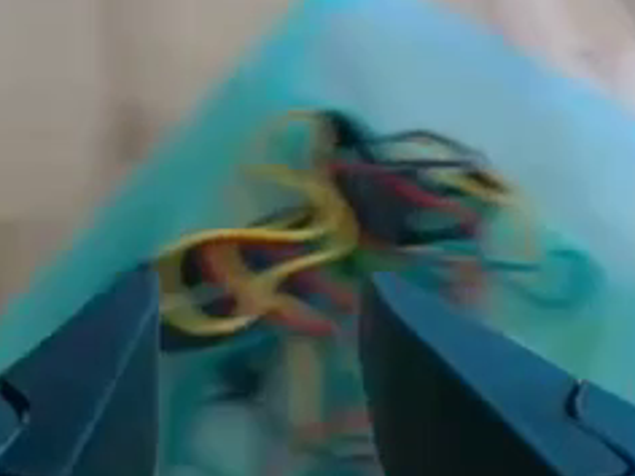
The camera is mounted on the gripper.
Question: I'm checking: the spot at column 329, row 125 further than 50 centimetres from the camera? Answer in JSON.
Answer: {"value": false}

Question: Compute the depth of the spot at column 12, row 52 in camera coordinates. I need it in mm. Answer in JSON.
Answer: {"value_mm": 367}

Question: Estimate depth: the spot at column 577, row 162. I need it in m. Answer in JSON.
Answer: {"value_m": 0.435}

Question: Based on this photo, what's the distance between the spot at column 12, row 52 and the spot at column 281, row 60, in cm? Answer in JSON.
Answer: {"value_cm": 12.6}

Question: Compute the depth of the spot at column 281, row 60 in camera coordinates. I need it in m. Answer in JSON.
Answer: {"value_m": 0.415}

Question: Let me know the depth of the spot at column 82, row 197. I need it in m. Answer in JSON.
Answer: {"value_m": 0.337}

